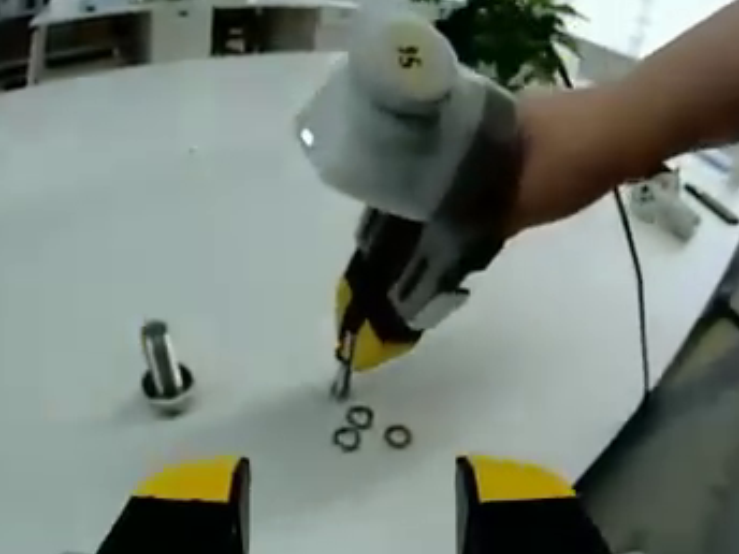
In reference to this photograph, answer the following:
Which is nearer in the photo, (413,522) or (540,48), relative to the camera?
(413,522)

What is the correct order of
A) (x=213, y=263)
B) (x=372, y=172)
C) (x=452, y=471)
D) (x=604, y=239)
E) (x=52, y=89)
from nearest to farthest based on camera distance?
(x=372, y=172) < (x=452, y=471) < (x=213, y=263) < (x=604, y=239) < (x=52, y=89)

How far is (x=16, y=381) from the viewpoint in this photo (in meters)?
0.26

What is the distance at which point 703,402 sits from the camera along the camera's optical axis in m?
1.14

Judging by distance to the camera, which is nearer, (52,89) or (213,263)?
(213,263)

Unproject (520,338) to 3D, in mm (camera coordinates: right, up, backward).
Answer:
(137, -56, -395)

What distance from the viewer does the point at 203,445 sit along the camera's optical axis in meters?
0.27

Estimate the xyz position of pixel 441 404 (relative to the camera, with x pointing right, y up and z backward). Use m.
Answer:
(0.054, -0.094, -0.325)

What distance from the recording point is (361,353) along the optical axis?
10.33 inches

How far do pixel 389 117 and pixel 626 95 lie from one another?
12.0 centimetres

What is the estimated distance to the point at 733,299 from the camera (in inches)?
66.10

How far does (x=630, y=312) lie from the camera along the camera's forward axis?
45.3cm

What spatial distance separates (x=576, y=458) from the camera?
11.71 inches

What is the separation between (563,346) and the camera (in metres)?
0.39

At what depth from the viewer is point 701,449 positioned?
0.99 metres

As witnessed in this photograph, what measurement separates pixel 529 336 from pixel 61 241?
476 millimetres

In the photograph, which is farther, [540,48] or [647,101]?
[540,48]

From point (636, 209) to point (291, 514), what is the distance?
0.70 m

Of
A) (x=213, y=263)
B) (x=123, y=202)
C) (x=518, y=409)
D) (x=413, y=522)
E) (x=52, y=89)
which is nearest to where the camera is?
(x=413, y=522)

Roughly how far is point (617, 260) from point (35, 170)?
0.81 metres

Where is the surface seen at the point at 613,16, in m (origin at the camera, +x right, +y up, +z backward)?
(1.426, 1.466, -2.021)

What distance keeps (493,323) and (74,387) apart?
1.162 ft

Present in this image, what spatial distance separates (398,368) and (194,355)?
156mm
